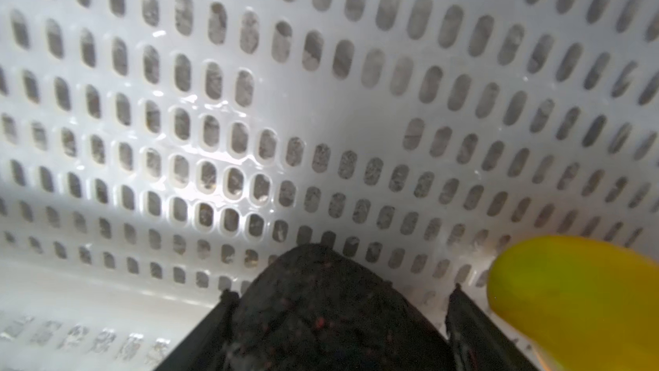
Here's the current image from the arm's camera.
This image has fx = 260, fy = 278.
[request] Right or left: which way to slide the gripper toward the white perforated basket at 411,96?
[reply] right
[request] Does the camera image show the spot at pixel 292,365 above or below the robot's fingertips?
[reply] below
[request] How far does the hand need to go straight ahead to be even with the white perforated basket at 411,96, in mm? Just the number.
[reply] 21
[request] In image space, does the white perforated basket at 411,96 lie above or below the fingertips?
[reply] above
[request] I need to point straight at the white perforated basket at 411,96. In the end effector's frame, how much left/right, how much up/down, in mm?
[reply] right by 22; up by 65
